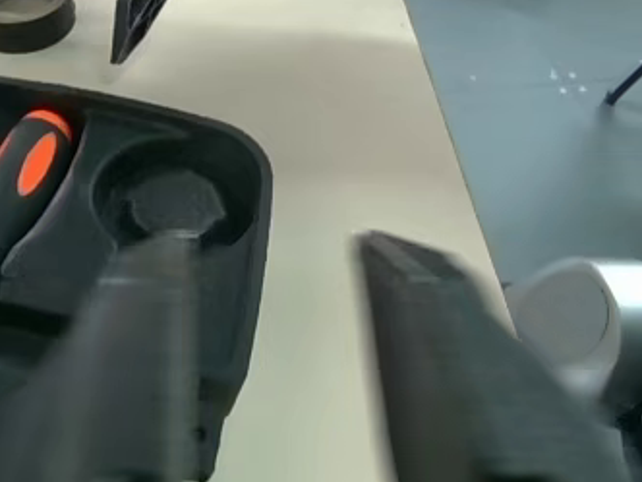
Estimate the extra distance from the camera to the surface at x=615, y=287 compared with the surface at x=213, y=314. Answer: About 6.6 in
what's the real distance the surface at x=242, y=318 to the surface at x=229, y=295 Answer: About 0.4 in
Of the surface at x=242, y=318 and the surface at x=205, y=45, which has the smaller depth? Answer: The surface at x=242, y=318
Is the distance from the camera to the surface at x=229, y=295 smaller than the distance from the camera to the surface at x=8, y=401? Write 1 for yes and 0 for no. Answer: 0
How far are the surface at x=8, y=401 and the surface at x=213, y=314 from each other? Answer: About 2.6 in
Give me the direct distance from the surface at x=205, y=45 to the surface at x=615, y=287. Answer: About 9.2 in
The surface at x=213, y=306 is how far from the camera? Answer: About 9.3 in
